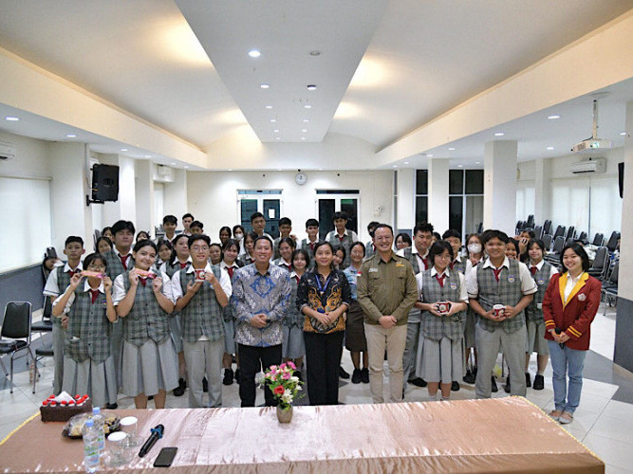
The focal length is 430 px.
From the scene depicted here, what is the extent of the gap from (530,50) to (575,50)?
105 centimetres

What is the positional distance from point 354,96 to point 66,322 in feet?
26.7

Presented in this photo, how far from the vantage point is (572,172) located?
11.6 meters

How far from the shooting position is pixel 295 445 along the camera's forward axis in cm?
218

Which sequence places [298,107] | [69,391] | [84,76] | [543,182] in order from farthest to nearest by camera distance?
[543,182] → [298,107] → [84,76] → [69,391]

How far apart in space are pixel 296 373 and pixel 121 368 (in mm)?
1762

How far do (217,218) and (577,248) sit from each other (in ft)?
43.4

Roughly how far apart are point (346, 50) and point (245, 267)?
3039mm

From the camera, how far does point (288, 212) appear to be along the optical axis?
15.6 meters

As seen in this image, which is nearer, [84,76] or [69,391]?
[69,391]

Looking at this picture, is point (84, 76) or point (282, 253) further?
point (84, 76)

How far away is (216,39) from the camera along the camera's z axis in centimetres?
469

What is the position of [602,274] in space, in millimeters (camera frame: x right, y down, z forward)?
(5145, 675, 7818)

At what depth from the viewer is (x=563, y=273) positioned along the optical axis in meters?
3.77

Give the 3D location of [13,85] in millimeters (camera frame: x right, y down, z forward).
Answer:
(-3320, -1660, 4708)

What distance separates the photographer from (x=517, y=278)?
3813 millimetres

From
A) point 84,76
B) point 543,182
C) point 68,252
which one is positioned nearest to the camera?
point 68,252

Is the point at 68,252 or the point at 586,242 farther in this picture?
the point at 586,242

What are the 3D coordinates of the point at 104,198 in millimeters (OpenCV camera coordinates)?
(-3921, -712, 7966)

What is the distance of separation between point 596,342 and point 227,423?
5599 mm

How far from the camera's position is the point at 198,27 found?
436 centimetres

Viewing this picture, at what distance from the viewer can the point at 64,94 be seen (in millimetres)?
5755

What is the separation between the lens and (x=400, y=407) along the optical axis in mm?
2584
